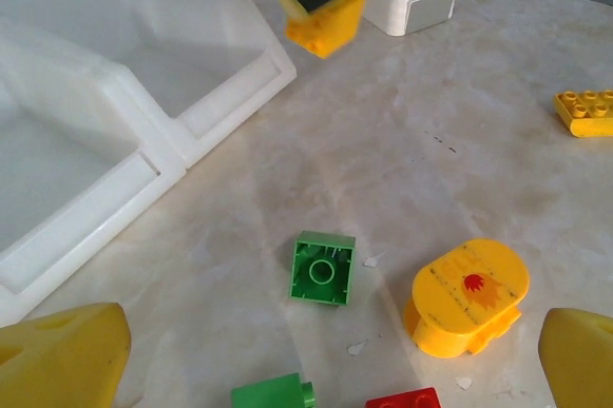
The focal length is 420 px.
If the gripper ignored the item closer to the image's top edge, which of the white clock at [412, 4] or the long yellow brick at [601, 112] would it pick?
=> The long yellow brick.
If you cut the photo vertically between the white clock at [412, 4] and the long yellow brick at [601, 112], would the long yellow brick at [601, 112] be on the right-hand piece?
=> Yes.
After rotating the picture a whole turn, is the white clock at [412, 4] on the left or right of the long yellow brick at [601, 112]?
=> Left.
